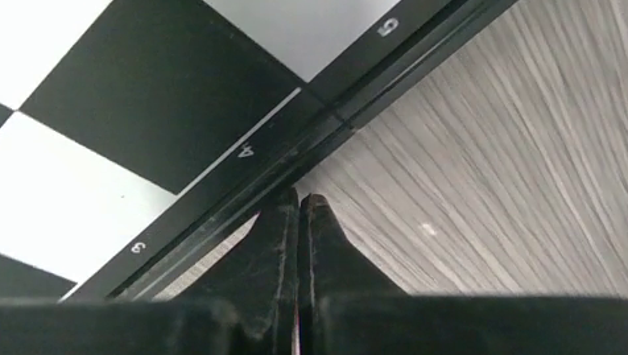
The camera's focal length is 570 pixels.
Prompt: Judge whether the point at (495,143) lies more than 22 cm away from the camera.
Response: no

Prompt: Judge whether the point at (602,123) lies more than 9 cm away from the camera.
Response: yes

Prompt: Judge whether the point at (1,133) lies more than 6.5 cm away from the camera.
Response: yes

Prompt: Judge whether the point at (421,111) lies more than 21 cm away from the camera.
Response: no

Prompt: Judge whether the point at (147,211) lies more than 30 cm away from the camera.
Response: no

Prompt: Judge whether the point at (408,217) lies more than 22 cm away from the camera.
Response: no

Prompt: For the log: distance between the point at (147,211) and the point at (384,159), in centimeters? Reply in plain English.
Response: approx 6.3 cm

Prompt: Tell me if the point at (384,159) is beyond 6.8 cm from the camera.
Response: yes

